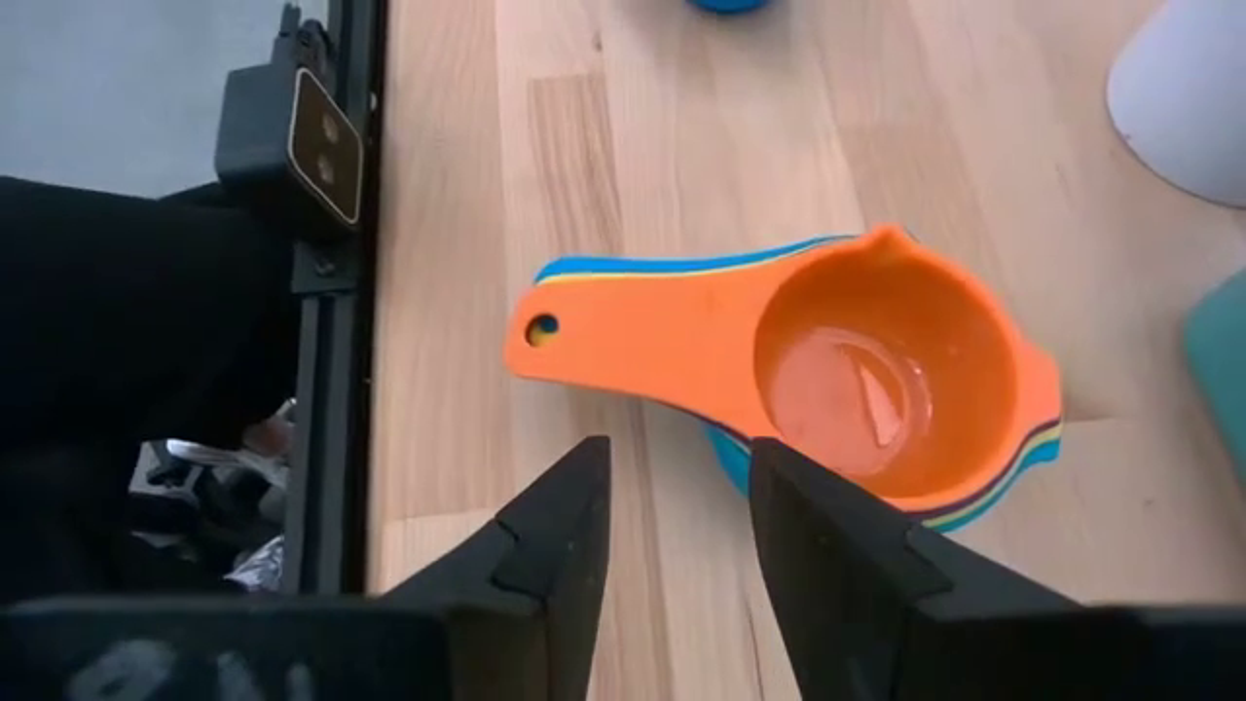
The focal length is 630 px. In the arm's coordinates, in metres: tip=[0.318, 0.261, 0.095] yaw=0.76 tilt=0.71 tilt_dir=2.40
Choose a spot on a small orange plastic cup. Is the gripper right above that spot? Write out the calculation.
Small orange plastic cup: at (832, 343)
Where the gripper would land: (667, 515)
Gap right in the picture ~ 0.052 m
Gap up in the picture ~ 0.049 m
Picture right, in the arm's axes = (cos(yaw), sin(yaw)) = (cos(0.76), sin(0.76)) = (0.725, 0.689)
Picture up, in the arm's axes = (-sin(yaw), cos(yaw)) = (-0.689, 0.725)
Move = gap right * picture right + gap up * picture up = 0.052 * (0.725, 0.689) + 0.049 * (-0.689, 0.725) = (0.004, 0.071) m
New position = tip + move = (0.318, 0.261) + (0.004, 0.071) = (0.322, 0.332) m
Length of the move = sqrt(0.004**2 + 0.071**2) = 0.071 m
Lined up (within 0.02 m)? 0.071 >= 0.02, so no
